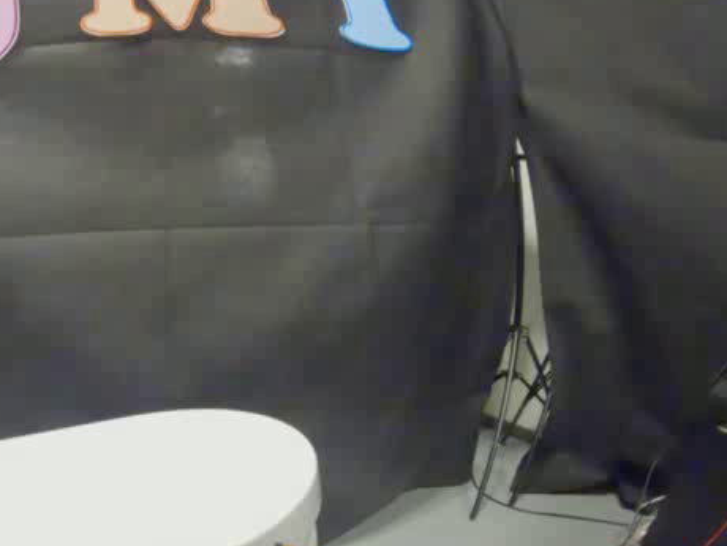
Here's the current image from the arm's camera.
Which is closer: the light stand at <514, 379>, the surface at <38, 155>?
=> The surface at <38, 155>
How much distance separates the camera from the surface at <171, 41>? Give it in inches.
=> Approximately 29.6 inches
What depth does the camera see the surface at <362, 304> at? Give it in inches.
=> Approximately 35.9 inches
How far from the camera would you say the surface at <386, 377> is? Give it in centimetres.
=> Approximately 96.1 centimetres
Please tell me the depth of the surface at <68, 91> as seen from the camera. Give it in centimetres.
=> Approximately 67.0 centimetres
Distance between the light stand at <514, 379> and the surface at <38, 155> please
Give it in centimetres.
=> Approximately 120.3 centimetres
